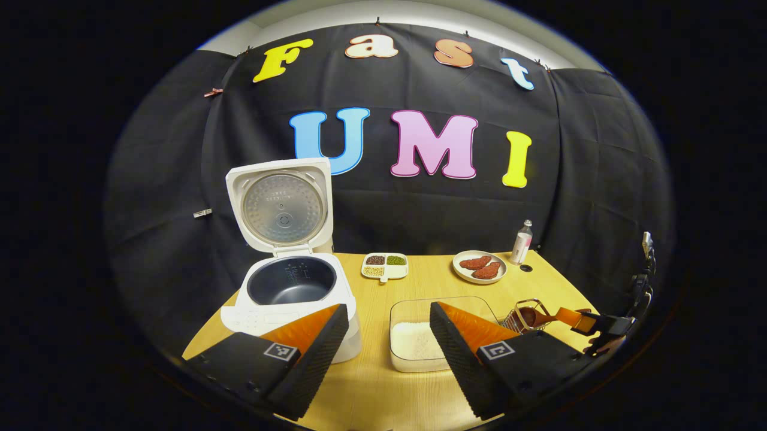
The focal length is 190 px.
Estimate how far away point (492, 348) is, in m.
0.06
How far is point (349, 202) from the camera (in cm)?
76.6
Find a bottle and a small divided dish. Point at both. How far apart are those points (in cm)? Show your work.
Bottle: pixel (523, 241), depth ≈ 57.0 cm
Small divided dish: pixel (384, 265), depth ≈ 66.6 cm
Gap across the image ≈ 52.1 cm
Depth gap = 66.6 - 57.0 = 9.6 cm
Total distance = √(gap across the image² + depth gap²) = √(52.1² + 9.6²) = 53.0 cm
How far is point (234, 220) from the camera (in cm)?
73.6
